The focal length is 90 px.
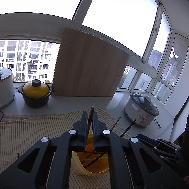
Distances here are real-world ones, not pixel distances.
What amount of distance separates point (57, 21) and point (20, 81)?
17.40 inches

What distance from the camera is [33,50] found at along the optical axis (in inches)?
15.54

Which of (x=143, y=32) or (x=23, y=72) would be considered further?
(x=143, y=32)

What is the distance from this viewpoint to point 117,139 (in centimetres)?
7.4

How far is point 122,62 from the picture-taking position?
0.668 m

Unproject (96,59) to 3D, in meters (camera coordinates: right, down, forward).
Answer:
(0.017, -0.224, 0.542)

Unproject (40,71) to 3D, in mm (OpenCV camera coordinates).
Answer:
(-347, -153, 493)

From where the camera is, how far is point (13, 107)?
12.10 inches

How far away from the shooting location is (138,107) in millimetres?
517

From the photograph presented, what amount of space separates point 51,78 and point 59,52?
0.736ft

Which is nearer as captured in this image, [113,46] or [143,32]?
[113,46]

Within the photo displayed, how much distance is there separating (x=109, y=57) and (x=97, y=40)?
0.154 m

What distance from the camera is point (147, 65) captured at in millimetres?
1010

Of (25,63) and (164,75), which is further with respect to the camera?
(164,75)

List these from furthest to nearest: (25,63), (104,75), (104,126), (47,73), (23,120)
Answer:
(104,75), (47,73), (25,63), (23,120), (104,126)

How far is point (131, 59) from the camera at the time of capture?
2.497 ft

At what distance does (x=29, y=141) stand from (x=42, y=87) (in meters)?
0.272

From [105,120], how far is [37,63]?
54.3 centimetres

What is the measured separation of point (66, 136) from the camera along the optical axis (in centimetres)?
7.6

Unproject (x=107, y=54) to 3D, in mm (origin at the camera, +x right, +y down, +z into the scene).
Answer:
(93, -268, 564)

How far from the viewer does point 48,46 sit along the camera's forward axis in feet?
1.409

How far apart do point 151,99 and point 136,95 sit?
1032 mm

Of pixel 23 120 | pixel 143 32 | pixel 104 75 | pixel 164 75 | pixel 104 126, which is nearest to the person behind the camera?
pixel 104 126
